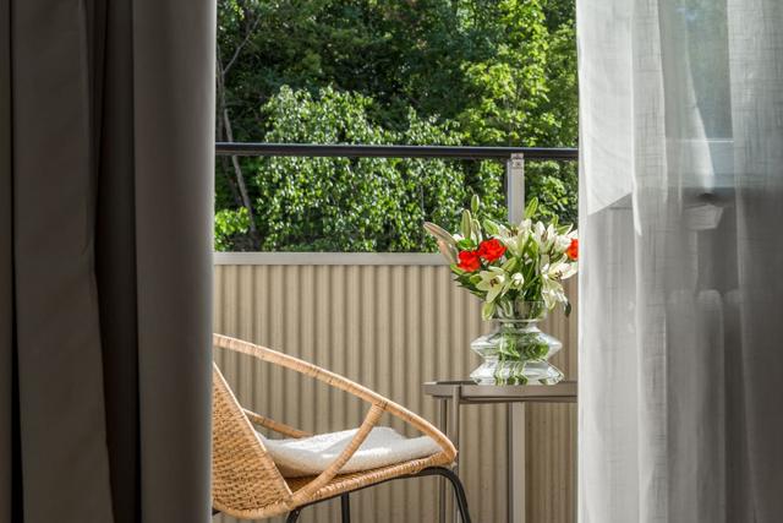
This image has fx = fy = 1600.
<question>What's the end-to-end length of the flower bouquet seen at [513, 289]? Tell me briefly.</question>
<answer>My estimate is 1.6 ft.</answer>
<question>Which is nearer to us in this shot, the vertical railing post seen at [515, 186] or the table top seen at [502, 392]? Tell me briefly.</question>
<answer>The nearer one is the table top.</answer>
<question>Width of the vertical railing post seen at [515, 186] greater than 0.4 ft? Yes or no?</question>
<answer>No</answer>
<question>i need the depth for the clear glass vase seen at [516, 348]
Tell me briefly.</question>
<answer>About 13.0 ft.</answer>
